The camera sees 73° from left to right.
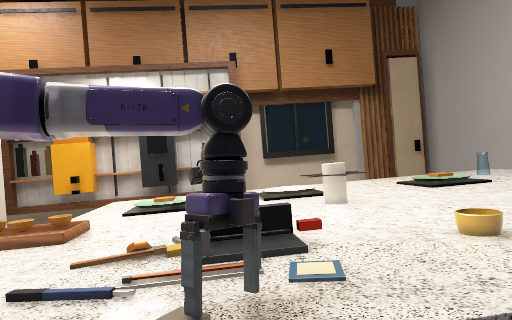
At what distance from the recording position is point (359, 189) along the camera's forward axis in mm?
2065

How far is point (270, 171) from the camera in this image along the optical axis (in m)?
4.313

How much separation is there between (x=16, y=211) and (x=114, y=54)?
6.242 ft

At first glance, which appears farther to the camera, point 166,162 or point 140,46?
point 140,46

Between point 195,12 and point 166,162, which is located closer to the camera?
point 166,162

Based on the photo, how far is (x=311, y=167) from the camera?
14.377 feet

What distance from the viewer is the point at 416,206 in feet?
4.307

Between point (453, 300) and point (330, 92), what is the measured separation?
3.985 m

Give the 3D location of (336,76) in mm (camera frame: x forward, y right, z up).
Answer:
(4125, 957, 992)

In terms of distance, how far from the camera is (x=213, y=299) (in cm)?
56.6

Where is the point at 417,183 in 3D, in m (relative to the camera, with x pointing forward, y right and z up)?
(2.008, 0.934, -0.136)

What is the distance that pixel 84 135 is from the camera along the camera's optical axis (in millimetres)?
470

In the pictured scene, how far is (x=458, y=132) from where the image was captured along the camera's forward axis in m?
3.944

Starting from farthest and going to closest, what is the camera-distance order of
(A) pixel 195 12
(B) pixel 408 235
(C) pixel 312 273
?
1. (A) pixel 195 12
2. (B) pixel 408 235
3. (C) pixel 312 273

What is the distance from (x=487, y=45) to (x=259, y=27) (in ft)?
7.751

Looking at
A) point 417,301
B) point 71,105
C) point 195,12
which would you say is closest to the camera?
point 71,105

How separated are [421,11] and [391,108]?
1.336 meters

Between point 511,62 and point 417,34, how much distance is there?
1447mm

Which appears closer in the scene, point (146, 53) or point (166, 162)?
point (166, 162)

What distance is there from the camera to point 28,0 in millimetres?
3844

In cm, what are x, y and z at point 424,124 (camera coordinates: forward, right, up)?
(442.9, 215.0, 45.3)

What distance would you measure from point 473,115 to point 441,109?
520 mm

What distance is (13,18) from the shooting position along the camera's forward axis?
3.665 metres
